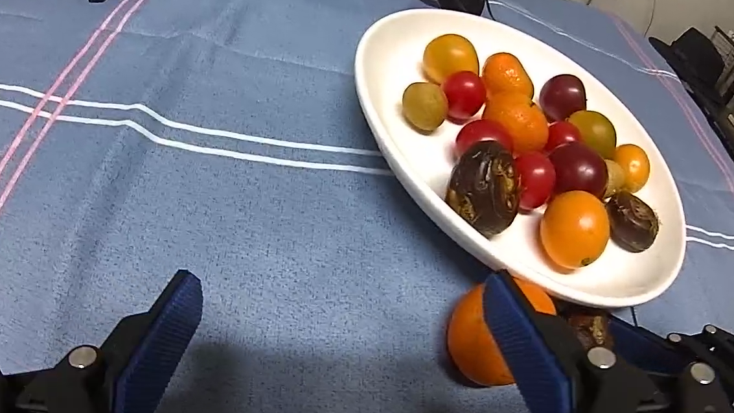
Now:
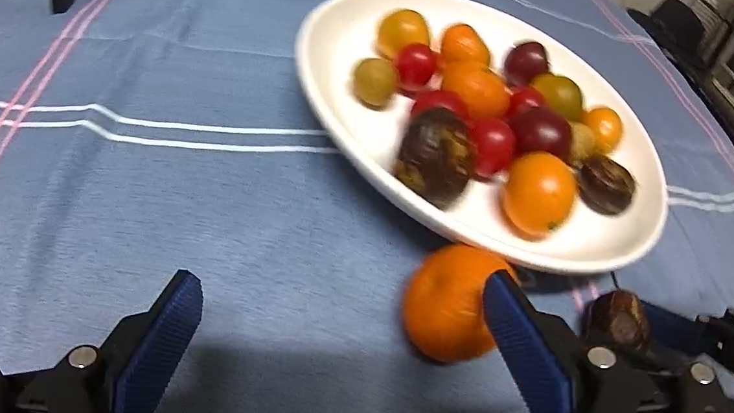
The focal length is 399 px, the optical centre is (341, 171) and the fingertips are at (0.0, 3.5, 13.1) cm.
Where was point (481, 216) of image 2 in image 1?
[520, 247]
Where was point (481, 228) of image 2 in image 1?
[519, 258]
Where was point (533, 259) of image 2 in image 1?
[567, 292]
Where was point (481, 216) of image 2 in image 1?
[520, 246]
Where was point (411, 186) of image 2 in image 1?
[463, 216]
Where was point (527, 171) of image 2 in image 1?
[566, 208]
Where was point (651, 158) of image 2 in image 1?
[673, 197]
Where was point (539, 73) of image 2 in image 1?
[577, 108]
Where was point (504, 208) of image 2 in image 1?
[540, 240]
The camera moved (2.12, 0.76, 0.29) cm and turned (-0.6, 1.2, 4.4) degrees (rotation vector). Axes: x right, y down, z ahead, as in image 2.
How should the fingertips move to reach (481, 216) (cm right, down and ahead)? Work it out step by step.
Match in image 1: (520, 247)
Lens distortion: too large to triangulate
Estimated depth: about 18.5 cm
Right of the camera: about 6.8 cm
Down from the camera: about 2.2 cm
Offset = (right, down, depth) - fingertips = (6.8, 2.2, 18.5) - (0.0, 3.5, 13.1) = (6.8, -1.3, 5.4) cm
Between the fingers? no
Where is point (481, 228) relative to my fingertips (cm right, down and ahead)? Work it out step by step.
Match in image 1: (519, 258)
Lens distortion: too large to triangulate
Estimated depth: about 17.9 cm
Right of the camera: about 6.6 cm
Down from the camera: about 2.7 cm
Offset = (right, down, depth) - fingertips = (6.6, 2.7, 17.9) - (0.0, 3.5, 13.1) = (6.6, -0.8, 4.8) cm
Between the fingers? no
